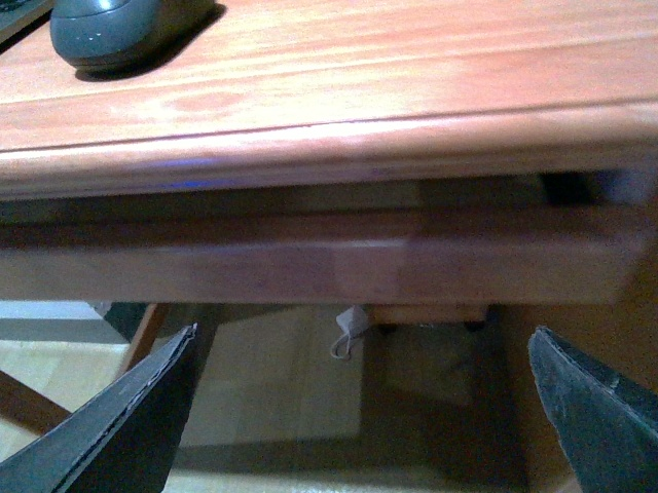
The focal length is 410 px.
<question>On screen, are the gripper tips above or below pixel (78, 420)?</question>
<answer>Above.</answer>
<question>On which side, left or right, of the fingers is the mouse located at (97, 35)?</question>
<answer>Left.</answer>
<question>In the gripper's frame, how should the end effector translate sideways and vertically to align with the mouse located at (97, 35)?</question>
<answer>Left by 11.2 centimetres; up by 6.3 centimetres.</answer>
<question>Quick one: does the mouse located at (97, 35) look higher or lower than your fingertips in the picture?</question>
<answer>Higher.</answer>
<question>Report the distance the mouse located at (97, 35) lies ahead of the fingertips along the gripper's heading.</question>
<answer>Approximately 12.8 centimetres.</answer>
